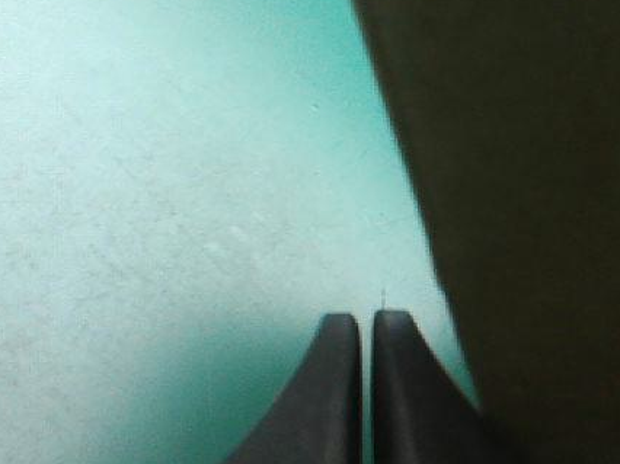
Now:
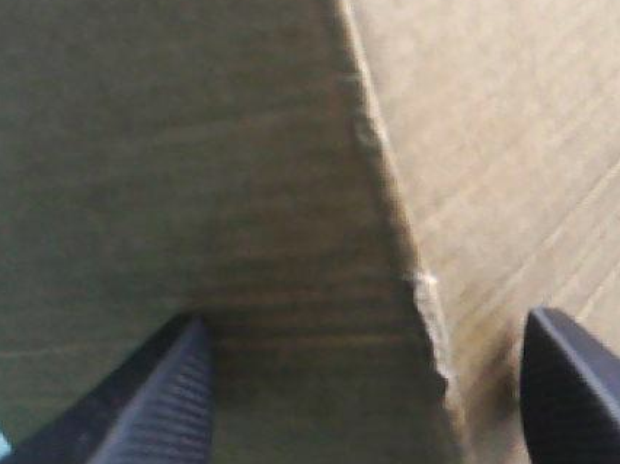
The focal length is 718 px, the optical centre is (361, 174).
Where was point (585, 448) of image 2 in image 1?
on the gripper
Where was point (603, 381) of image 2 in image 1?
on the gripper
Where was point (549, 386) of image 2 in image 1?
on the gripper
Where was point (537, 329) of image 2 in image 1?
on the gripper
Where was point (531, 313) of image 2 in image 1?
on the gripper
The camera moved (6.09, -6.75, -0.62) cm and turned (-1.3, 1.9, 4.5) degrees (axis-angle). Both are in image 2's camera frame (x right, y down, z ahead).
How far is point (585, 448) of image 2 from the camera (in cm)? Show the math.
Same point in image 1: it moves with the camera, so can't triangulate
Depth ~ 9.2 cm
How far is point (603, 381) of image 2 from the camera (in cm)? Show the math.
Same point in image 1: it moves with the camera, so can't triangulate
Depth ~ 9.1 cm
